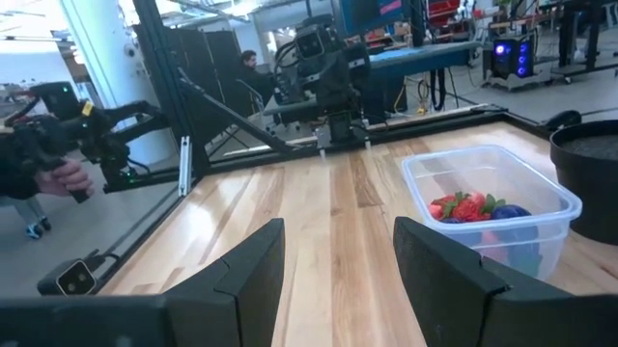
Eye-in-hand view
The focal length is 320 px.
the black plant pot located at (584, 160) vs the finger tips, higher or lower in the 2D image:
higher
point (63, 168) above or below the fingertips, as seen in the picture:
above
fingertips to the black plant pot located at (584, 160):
308 mm
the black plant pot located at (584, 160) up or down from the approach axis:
down
